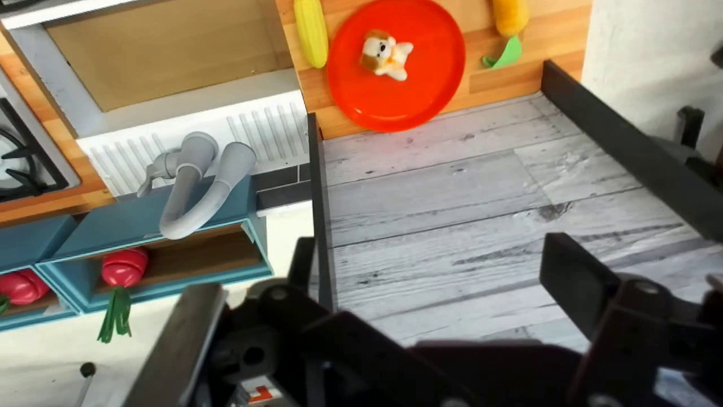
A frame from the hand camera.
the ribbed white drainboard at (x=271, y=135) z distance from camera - 602 mm
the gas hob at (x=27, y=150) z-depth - 550 mm
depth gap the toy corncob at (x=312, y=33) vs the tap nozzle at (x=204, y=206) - 77 mm
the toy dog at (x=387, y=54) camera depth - 506 mm
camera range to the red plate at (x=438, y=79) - 563 mm
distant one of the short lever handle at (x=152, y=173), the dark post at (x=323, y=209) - The short lever handle
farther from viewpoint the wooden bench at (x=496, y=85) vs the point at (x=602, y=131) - The wooden bench at (x=496, y=85)
